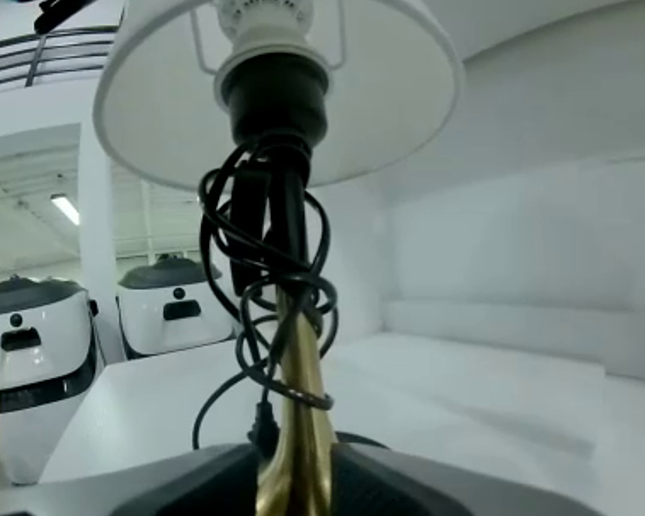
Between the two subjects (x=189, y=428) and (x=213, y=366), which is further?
(x=213, y=366)

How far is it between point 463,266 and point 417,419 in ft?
1.007

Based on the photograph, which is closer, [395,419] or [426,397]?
[395,419]

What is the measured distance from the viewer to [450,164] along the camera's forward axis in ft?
1.482

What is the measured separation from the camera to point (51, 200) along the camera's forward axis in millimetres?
2019

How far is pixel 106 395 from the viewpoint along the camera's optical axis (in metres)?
0.269

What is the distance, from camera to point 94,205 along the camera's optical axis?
1.404 meters

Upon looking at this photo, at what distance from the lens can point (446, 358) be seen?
0.347 meters

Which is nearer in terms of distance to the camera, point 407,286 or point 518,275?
point 518,275

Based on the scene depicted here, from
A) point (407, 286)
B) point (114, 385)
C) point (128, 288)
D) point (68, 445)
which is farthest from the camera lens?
point (128, 288)

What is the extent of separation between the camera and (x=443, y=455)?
0.506 feet

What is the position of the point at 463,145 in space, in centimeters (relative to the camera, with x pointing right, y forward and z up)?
(24.4, 42.8, 19.9)

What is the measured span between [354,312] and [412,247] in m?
0.175

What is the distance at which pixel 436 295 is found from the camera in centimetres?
47.6

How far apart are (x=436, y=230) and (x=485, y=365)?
0.841 ft

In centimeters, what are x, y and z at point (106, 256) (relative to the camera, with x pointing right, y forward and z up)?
(-145.5, 140.7, 8.1)

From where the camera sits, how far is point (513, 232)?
14.59 inches

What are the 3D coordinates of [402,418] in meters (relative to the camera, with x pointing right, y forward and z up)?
(0.082, 0.213, -0.148)

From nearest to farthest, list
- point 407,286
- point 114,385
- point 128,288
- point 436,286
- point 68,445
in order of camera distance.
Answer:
point 68,445 < point 114,385 < point 436,286 < point 407,286 < point 128,288

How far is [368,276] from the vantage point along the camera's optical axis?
53.1 centimetres

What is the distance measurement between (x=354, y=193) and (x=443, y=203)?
169 mm

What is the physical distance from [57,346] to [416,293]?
120.5 cm

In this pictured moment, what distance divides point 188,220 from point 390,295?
3.548m
